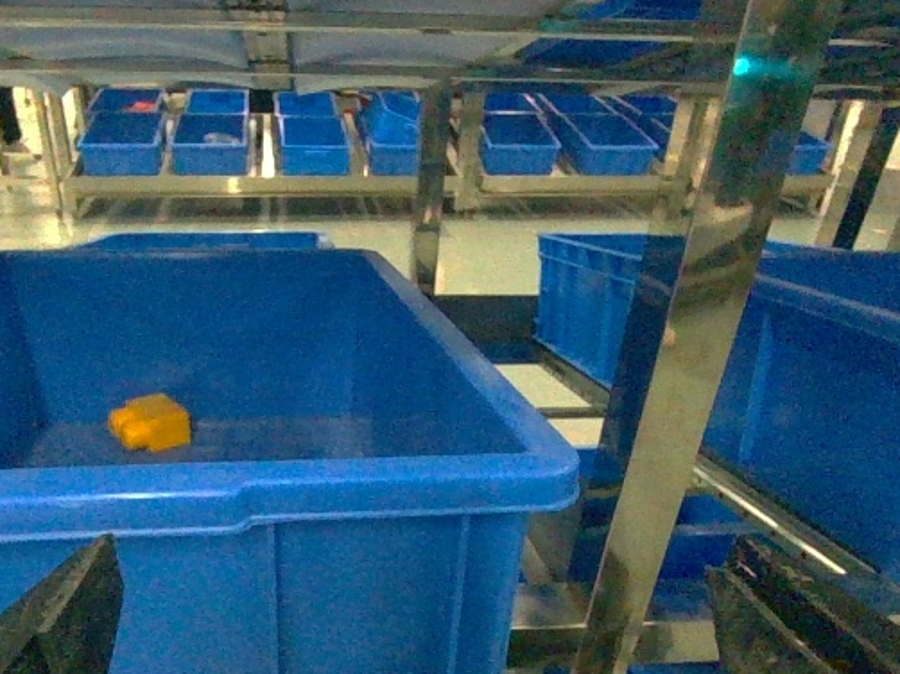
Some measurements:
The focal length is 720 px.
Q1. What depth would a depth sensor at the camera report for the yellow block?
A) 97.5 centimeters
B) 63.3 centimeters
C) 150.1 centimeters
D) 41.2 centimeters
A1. B) 63.3 centimeters

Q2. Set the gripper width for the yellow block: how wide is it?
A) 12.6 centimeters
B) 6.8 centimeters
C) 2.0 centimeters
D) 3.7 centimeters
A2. B) 6.8 centimeters

